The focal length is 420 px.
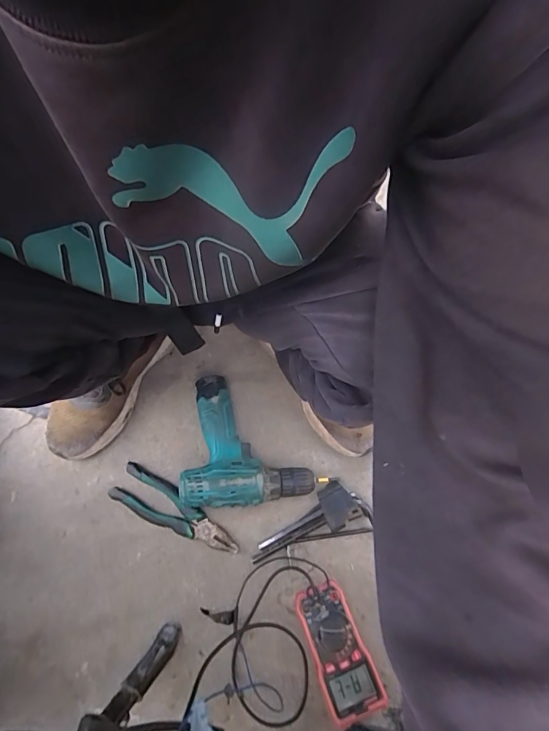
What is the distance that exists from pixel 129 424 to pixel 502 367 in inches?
23.02

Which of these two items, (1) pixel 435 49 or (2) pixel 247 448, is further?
(2) pixel 247 448

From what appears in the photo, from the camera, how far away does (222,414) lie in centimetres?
61.9

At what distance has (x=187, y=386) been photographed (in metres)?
0.682

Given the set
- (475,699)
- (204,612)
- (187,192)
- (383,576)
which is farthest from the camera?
(204,612)

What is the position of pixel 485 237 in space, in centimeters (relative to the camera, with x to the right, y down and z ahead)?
(8.5, -5.2, 17.0)

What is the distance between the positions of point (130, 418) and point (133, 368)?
89mm

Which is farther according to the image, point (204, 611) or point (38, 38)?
point (204, 611)

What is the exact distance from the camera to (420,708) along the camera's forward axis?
0.582ft

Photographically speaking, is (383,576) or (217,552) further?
(217,552)

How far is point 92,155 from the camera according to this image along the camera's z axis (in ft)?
0.682

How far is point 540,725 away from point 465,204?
7.97 inches

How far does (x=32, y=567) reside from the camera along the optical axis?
560mm

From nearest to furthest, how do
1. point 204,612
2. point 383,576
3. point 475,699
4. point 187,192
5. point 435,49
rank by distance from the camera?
point 435,49 < point 475,699 < point 383,576 < point 187,192 < point 204,612

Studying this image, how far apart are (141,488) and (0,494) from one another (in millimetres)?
199

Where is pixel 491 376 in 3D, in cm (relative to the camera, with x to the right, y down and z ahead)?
(9.1, 0.5, 17.8)

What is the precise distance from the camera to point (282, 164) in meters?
0.213

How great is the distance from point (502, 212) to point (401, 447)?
0.124 meters

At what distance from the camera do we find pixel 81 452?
0.611 meters

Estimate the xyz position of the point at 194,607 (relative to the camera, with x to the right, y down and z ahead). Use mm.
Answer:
(-104, 314, 546)

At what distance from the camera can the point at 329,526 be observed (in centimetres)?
57.8

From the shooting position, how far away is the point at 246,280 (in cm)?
28.5

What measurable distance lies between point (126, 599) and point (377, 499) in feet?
1.532
